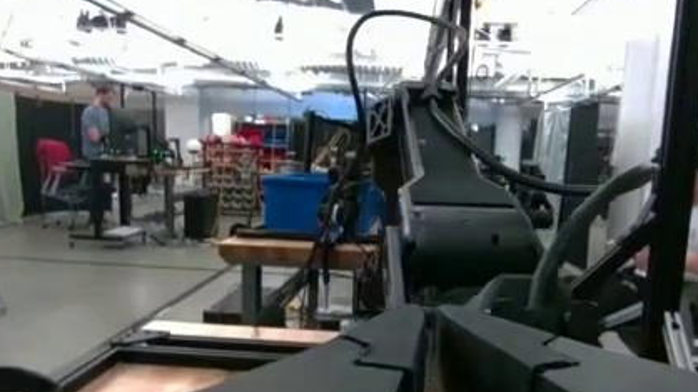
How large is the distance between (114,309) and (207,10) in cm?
309.1

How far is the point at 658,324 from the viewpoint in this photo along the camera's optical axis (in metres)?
0.650

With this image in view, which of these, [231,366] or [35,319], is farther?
[35,319]

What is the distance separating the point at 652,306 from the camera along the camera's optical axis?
65.3 centimetres

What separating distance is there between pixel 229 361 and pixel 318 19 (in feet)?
16.361

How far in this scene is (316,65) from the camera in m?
5.393

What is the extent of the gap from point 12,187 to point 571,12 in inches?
206.86

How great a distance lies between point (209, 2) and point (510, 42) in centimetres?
283.3

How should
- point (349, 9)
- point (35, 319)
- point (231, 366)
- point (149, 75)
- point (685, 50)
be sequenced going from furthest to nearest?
1. point (149, 75)
2. point (349, 9)
3. point (35, 319)
4. point (231, 366)
5. point (685, 50)

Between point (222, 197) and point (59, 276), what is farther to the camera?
point (222, 197)

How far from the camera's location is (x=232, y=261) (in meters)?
1.752

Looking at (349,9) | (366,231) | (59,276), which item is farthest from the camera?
(349,9)

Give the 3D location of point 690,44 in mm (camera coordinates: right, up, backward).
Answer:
(411, 183, -635)

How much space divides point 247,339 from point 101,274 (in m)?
4.117

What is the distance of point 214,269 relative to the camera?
182.58 inches

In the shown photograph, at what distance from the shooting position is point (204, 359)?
0.730 metres

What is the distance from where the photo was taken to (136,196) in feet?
19.008

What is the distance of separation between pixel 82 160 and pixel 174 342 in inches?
208.22

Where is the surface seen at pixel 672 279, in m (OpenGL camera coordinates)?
(0.408, -0.104, -0.646)

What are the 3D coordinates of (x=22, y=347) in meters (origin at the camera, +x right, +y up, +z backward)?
(-1.732, -0.813, -2.930)

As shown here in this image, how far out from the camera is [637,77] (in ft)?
13.779

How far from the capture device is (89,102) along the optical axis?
18.473 ft
